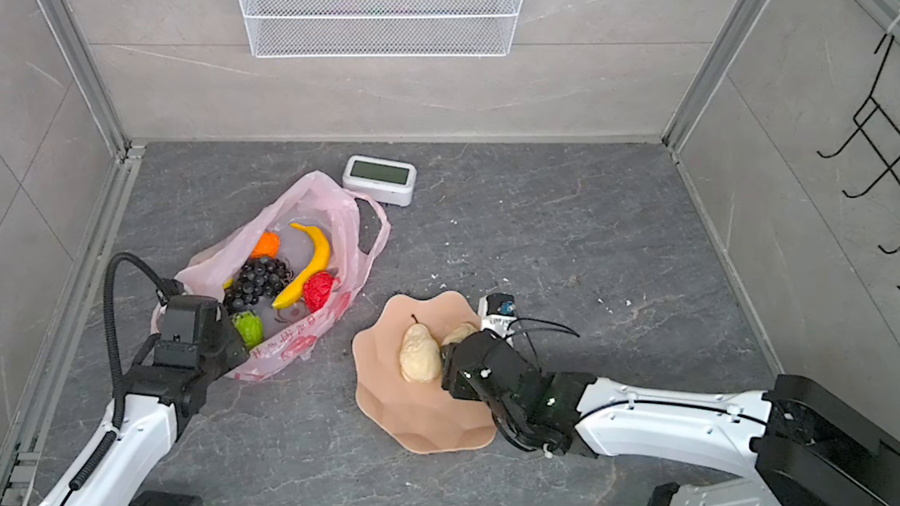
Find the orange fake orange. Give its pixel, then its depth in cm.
(268, 246), 100.6 cm
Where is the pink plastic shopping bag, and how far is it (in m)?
(353, 230), 0.949 m
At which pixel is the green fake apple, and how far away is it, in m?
(250, 326), 0.895 m
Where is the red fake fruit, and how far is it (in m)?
(315, 287), 0.933 m
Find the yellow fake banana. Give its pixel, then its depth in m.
(315, 266), 1.000 m
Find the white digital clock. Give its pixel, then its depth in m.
(390, 182), 1.101 m
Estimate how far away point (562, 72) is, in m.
1.141
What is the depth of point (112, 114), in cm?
119.6
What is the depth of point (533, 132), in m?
1.261
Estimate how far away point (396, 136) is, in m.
1.270
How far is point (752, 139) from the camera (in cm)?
103.7
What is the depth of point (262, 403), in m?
0.880
